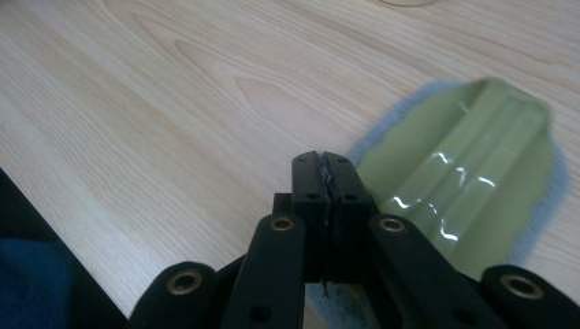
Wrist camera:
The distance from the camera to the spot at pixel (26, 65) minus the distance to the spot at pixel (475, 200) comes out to 8.1cm.
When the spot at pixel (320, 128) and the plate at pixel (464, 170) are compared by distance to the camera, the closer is the plate at pixel (464, 170).
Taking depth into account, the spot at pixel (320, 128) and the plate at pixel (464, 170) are 7.4cm apart.
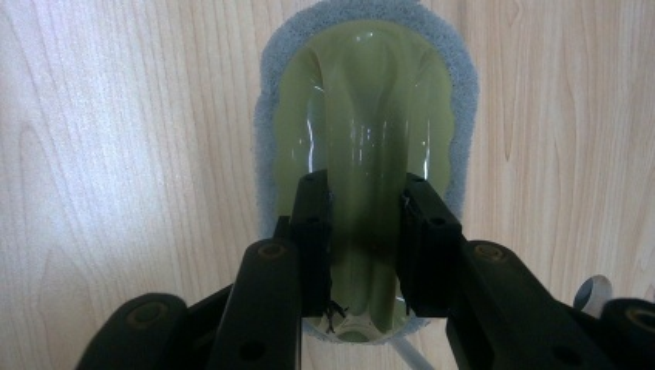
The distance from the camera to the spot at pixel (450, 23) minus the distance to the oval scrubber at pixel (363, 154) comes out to 12.0cm.
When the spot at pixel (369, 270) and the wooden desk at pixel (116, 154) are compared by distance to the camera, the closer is the spot at pixel (369, 270).
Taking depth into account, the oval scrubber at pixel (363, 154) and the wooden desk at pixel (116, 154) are 13.7cm apart.
